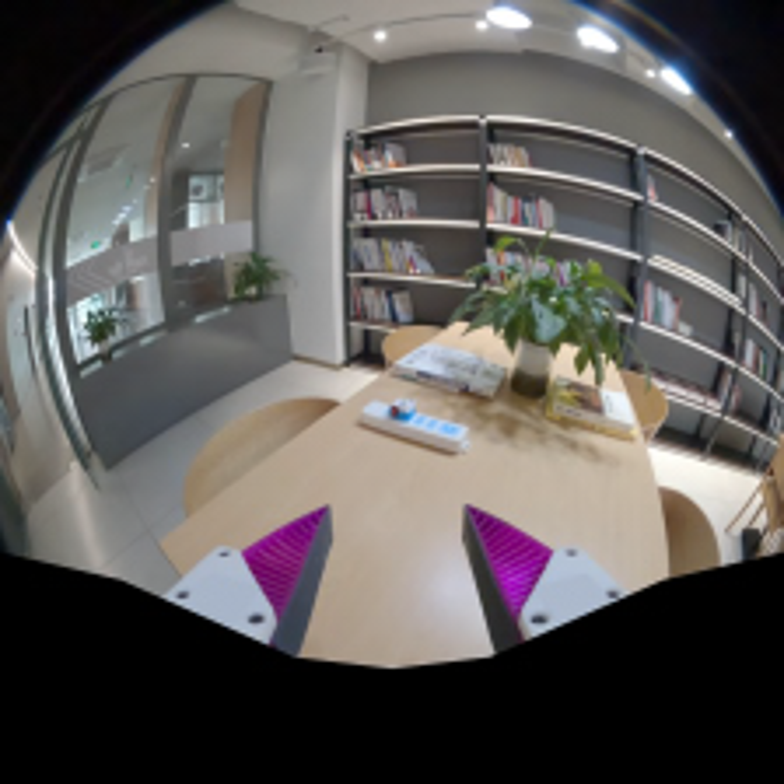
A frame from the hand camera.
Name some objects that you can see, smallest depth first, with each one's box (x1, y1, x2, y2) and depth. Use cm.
1. white power strip: [360, 402, 469, 452], 51.0 cm
2. green potted plant: [452, 231, 634, 399], 55.3 cm
3. book: [546, 378, 637, 441], 58.3 cm
4. wooden chair: [182, 399, 340, 514], 61.3 cm
5. book: [392, 343, 508, 399], 76.5 cm
6. wooden chair: [382, 326, 441, 368], 118.8 cm
7. book: [385, 144, 406, 168], 178.1 cm
8. book: [364, 147, 385, 172], 184.7 cm
9. book: [399, 189, 420, 217], 195.9 cm
10. book: [371, 189, 388, 220], 200.1 cm
11. book: [350, 189, 371, 220], 207.8 cm
12. green potted plant: [234, 252, 284, 301], 228.1 cm

